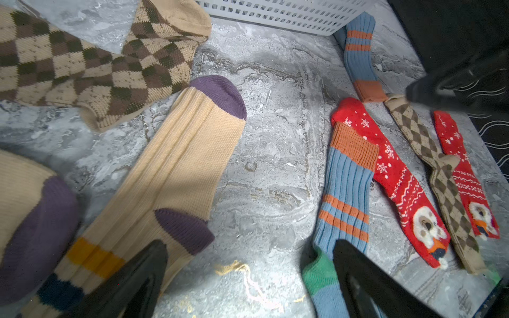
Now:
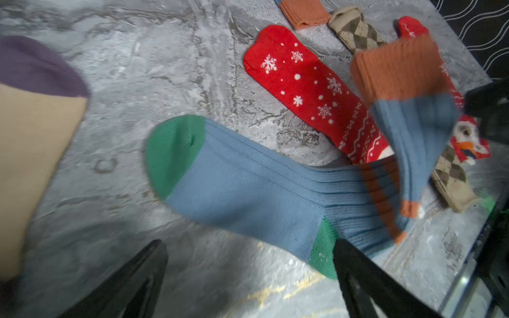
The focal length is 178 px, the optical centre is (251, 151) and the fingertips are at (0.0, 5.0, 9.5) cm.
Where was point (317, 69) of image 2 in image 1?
[378, 135]
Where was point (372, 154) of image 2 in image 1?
[411, 209]
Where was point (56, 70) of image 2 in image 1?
[232, 99]
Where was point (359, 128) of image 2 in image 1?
[405, 187]
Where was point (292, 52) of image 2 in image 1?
[362, 119]
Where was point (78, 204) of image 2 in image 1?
[236, 186]
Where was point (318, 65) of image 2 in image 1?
[378, 132]
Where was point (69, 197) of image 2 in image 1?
[232, 180]
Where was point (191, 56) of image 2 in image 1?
[299, 106]
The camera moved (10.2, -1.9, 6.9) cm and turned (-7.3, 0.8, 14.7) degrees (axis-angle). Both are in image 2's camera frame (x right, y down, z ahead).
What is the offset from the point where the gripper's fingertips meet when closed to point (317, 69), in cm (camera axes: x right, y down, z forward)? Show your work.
In image 1: (378, 135)
Lens distortion: small
With the camera's turn undone = (378, 135) rotated by (7.3, -0.8, -14.7) degrees = (367, 80)
Disparity in x = 367 - 317 = 50 px
Pixels from centre = 367 - 251 = 116 px
Depth = (focal length * move right - pixels from centre * move ahead) / disparity = (178 * 10.2 - 116 * 6.9) / 50 = (1815.6 - 800.4) / 50 = 1015.2 / 50 = 20.3 cm
Right of the camera ≈ 7.7 cm
Down from the camera ≈ -8.8 cm
From the fingertips = (right, down, depth) - fingertips = (7.7, -8.8, 20.3) - (0.0, 5.0, 9.5) = (7.7, -13.8, 10.8) cm
Between the fingers? no
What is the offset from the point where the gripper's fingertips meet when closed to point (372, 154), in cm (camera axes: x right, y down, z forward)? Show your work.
In image 1: (411, 209)
Lens distortion: small
With the camera's turn undone = (411, 209) rotated by (7.3, -0.8, -14.7) degrees = (410, 144)
Disparity in x = 410 - 372 = 38 px
Pixels from centre = 410 - 251 = 159 px
Depth = (focal length * move right - pixels from centre * move ahead) / disparity = (178 * 10.2 - 159 * 6.9) / 38 = (1815.6 - 1097.1) / 38 = 718.5 / 38 = 18.9 cm
Right of the camera = (x - centre x) * depth / focal length = (372 - 251) * 18.9 / 178 = 12.8 cm
Down from the camera = (y - centre y) * depth / focal length = (154 - 151) * 18.9 / 178 = 0.3 cm
From the fingertips = (right, down, depth) - fingertips = (12.8, 0.3, 18.9) - (0.0, 5.0, 9.5) = (12.8, -4.7, 9.4) cm
Between the fingers? no
